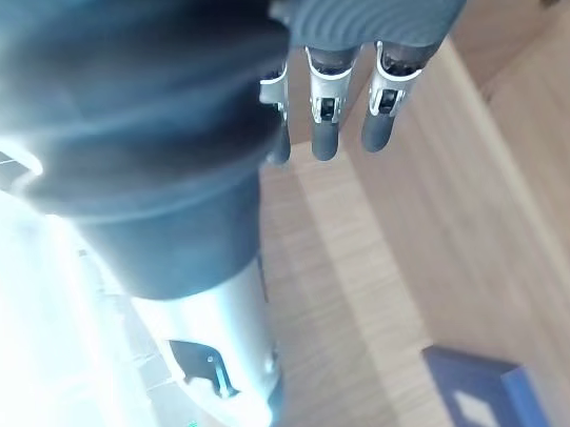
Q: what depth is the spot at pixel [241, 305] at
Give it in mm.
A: ~93 mm.
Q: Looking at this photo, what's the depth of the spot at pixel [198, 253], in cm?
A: ~7 cm.
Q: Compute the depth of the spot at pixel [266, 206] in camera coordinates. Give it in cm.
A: ~65 cm.
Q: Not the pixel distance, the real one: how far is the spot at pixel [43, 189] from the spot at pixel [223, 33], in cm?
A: ~4 cm.
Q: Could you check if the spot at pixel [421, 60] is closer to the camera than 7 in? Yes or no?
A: Yes.
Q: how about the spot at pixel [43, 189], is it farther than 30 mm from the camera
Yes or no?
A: Yes.
